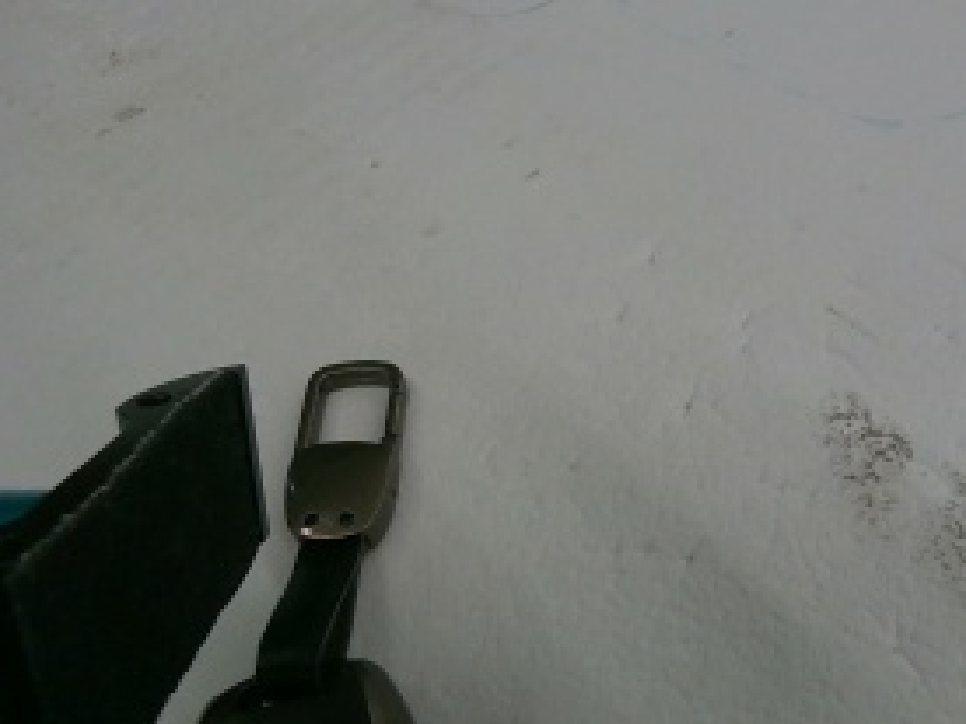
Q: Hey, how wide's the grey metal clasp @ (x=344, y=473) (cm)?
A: 2.2
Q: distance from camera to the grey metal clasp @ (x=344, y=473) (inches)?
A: 5.8
